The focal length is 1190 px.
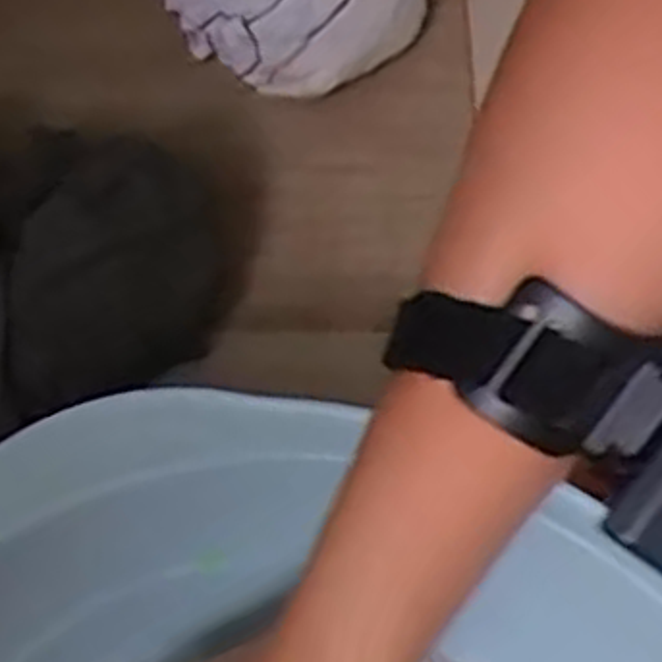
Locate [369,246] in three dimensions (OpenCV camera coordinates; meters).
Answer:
(0.018, -0.040, 0.555)

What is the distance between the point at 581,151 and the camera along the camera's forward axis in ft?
0.90

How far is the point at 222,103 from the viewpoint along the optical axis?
624mm

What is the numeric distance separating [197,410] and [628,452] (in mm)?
137

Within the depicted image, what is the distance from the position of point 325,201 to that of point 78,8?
202mm

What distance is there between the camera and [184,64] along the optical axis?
0.65m

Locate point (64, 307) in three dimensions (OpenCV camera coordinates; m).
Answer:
(-0.101, -0.009, 0.452)

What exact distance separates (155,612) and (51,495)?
0.07 m

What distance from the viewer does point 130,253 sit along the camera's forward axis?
1.519ft

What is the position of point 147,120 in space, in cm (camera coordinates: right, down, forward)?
(-9.5, -10.9, 61.3)

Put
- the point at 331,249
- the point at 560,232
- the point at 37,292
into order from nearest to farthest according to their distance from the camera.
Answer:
the point at 560,232
the point at 37,292
the point at 331,249

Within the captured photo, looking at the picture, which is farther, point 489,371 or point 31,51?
point 31,51

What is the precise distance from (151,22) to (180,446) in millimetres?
365

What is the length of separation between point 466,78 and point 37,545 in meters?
0.35

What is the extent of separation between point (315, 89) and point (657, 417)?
0.34 metres

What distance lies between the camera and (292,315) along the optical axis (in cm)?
53.4

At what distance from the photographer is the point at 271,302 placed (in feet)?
1.77

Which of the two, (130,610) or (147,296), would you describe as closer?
(130,610)

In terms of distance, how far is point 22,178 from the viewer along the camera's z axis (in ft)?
1.50

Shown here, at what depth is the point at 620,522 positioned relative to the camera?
29.9 centimetres

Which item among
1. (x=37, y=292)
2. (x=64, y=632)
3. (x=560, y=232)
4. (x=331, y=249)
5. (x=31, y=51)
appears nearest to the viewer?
(x=560, y=232)

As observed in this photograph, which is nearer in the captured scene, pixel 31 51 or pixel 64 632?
pixel 64 632

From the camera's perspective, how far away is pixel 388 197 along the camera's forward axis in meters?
0.57
